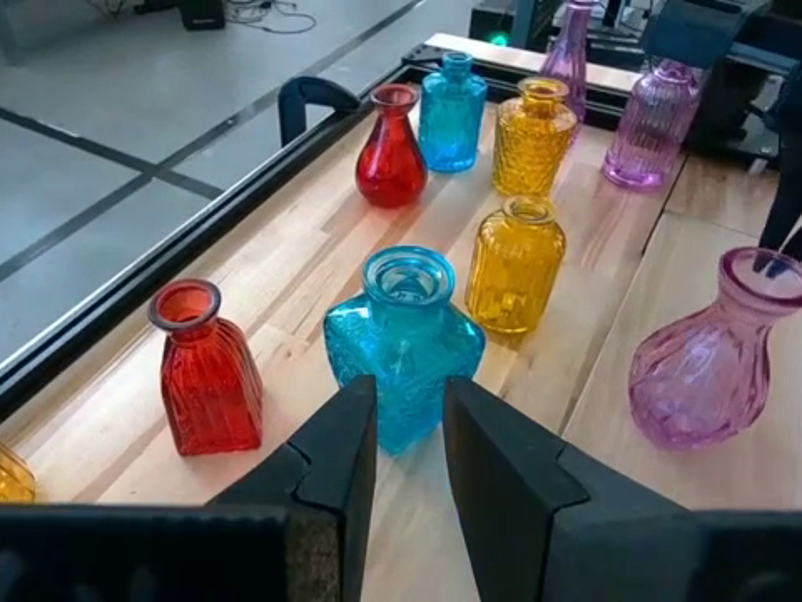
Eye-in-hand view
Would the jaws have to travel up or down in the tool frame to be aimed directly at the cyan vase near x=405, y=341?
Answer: Down.
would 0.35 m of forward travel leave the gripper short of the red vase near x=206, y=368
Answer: No.
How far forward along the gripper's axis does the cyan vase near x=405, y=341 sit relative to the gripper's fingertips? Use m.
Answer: 0.152 m.
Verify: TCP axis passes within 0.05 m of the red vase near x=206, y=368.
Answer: No.
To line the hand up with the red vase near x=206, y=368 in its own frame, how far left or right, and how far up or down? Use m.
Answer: Left by 0.098 m and down by 0.077 m.
